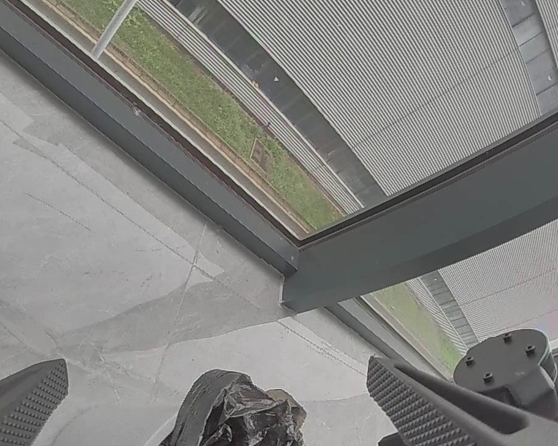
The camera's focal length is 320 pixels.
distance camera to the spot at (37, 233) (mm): 368
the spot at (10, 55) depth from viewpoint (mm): 393
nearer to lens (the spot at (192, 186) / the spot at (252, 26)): spot at (252, 26)
